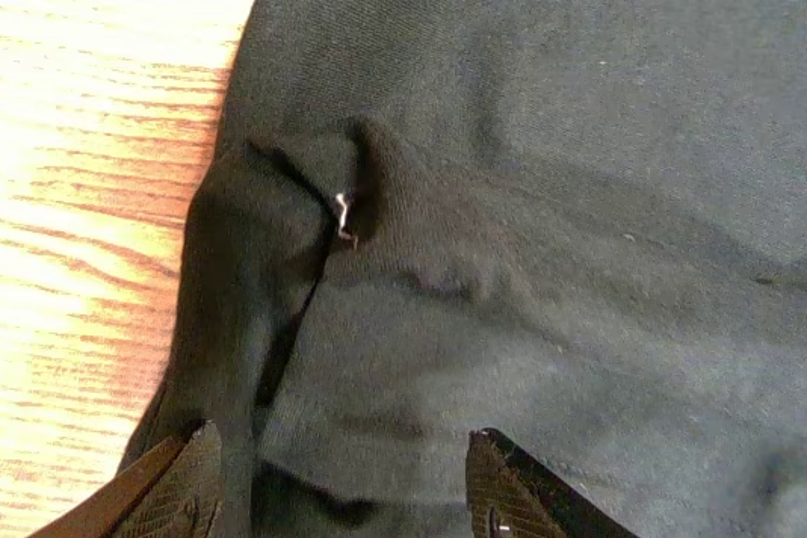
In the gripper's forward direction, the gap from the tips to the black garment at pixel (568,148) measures 0.069 m.
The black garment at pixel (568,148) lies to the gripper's right.
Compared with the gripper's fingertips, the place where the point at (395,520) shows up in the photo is lower.
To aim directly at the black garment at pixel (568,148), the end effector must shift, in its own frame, up.
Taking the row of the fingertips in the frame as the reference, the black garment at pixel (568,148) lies above it.
